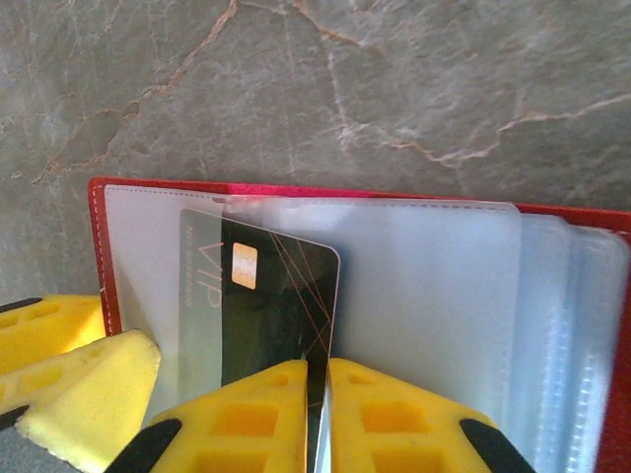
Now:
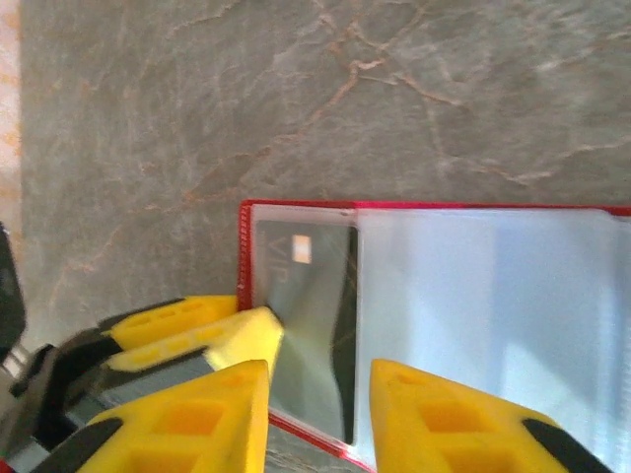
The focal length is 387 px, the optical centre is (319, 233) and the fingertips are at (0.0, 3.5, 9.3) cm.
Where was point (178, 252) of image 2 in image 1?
[50, 234]
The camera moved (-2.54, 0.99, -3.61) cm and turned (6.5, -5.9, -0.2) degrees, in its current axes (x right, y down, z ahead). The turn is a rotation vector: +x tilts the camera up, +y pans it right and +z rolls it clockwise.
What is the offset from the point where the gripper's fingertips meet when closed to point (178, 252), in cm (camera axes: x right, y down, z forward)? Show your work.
Same point in image 1: (50, 234)
Lens distortion: small
With the camera's turn undone = (50, 234) rotated by (-6.5, 5.9, 0.2) degrees = (104, 276)
Parallax in x = 104 - 178 = -74 px
Pixels from centre = 104 - 319 = -215 px
Depth = (focal length * move right - pixels from centre * move ahead) / parallax = (387 * (-2.54) - (-215) * (-3.61)) / (-74) = (-982.98 - 776.15) / (-74) = -1759.13 / (-74) = 23.8 cm
Right of the camera = (x - centre x) * depth / focal length = (178 - 319) * 23.8 / 387 = -8.7 cm
Down from the camera = (y - centre y) * depth / focal length = (252 - 233) * 23.8 / 387 = 1.2 cm
From the fingertips = (right, down, depth) - fingertips = (-8.7, 1.2, 23.8) - (0.0, 3.5, 9.3) = (-8.7, -2.3, 14.5) cm
Between the fingers? no
